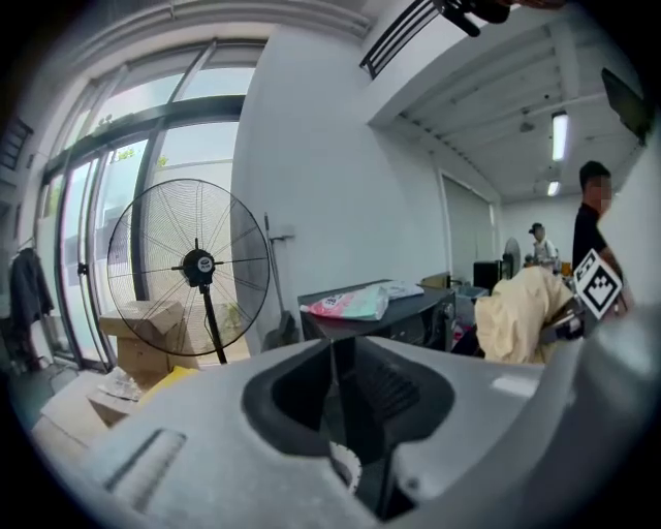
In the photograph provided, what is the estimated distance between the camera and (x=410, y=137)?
1.449 metres

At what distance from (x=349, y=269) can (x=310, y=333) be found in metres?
0.710

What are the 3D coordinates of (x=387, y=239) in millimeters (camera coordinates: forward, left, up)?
(1353, -474, 210)

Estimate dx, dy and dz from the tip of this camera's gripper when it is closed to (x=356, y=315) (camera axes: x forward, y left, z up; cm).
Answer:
(31.8, -5.4, -9.8)

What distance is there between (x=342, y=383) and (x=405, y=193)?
1644 millimetres

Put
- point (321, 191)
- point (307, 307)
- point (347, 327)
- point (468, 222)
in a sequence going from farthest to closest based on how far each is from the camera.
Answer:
point (468, 222) → point (321, 191) → point (307, 307) → point (347, 327)

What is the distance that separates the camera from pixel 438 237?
1.689 meters

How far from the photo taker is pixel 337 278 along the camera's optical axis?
1.170 meters

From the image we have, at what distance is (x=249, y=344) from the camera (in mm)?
905

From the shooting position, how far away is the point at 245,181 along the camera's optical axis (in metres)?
0.873

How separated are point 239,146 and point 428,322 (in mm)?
1465

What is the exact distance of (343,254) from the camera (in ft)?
3.876

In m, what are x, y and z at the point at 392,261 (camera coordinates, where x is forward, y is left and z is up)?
(1.388, -0.534, 0.005)

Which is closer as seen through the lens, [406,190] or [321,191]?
[321,191]

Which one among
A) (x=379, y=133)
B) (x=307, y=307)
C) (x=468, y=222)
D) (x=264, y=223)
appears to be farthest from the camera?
(x=468, y=222)

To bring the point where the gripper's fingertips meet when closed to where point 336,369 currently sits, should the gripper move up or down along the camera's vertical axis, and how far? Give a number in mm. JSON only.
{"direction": "down", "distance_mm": 223}

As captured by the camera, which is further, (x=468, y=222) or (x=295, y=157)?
(x=468, y=222)

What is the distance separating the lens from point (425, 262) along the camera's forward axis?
1.589 metres

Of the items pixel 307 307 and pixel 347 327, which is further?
pixel 307 307

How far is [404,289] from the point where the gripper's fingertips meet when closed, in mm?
614

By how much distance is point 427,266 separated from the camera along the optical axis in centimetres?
160.8

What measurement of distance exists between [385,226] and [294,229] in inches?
31.33

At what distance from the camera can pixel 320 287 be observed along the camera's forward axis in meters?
1.119

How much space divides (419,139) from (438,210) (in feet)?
3.046

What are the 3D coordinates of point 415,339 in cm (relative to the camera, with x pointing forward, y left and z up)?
(44.9, -26.5, -25.4)

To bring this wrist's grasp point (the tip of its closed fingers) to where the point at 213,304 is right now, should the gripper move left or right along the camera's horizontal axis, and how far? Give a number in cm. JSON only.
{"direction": "left", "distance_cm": 65.2}

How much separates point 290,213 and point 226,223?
1.390 ft
